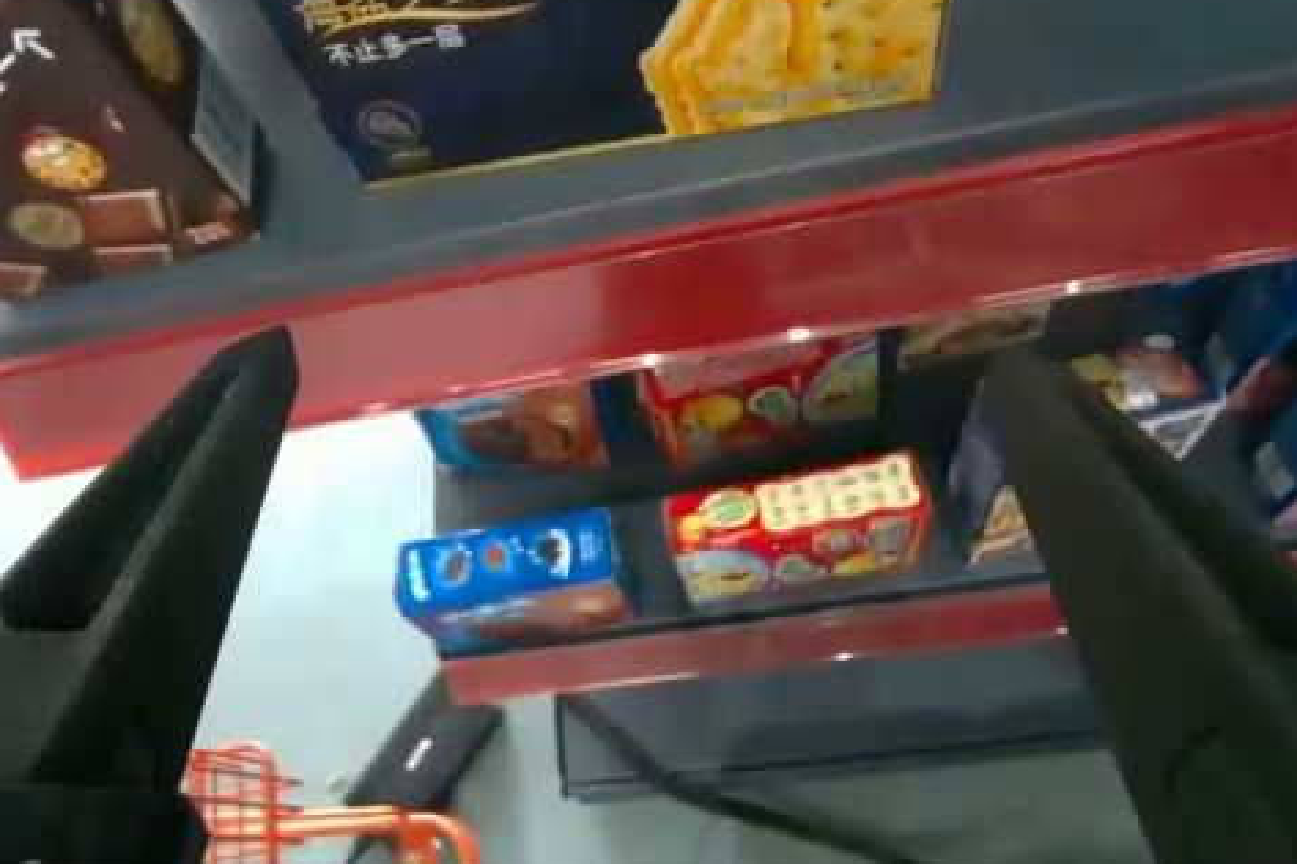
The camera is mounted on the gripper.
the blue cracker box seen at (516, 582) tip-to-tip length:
135 mm
